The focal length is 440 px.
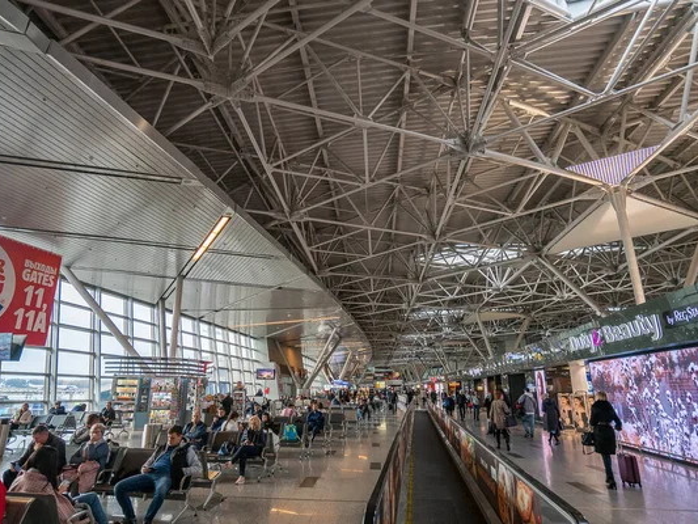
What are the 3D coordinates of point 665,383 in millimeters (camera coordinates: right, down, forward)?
(8711, 3335, 12383)

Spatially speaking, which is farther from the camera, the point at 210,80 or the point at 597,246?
the point at 597,246

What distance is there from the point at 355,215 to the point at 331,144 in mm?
6426

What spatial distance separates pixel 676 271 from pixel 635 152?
90.2ft

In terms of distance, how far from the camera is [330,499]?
7568 mm

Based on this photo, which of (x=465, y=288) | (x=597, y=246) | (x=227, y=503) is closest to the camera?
(x=227, y=503)

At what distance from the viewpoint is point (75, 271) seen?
19003mm

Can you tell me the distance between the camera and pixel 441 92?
11426 millimetres

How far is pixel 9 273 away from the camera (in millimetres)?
10904

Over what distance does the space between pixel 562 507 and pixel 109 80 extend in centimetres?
1119

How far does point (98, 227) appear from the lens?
1383 cm

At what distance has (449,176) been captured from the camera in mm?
15184

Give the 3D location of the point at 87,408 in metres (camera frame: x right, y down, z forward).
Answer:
(-12.07, 6.72, 19.94)

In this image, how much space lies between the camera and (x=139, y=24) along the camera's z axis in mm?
8440

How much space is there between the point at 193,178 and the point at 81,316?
1412cm

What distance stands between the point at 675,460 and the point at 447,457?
695 cm

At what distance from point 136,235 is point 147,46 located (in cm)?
726

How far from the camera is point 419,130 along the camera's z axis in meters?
13.4

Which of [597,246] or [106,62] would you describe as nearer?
[106,62]

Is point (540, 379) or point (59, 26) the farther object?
point (540, 379)

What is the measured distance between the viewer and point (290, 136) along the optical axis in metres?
13.2

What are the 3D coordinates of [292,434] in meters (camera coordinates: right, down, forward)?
(-1.62, 4.93, 12.56)

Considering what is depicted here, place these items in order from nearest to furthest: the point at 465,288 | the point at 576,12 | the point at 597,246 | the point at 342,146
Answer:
the point at 576,12 < the point at 342,146 < the point at 597,246 < the point at 465,288
